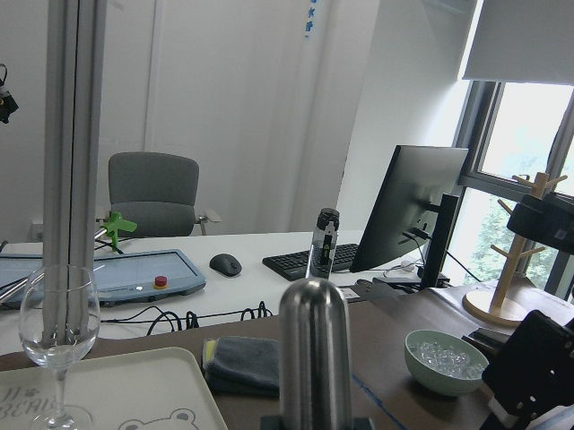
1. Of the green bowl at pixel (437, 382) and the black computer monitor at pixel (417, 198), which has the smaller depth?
The green bowl is closer to the camera.
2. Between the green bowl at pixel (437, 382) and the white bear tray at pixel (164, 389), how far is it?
The distance is about 40.0 cm.
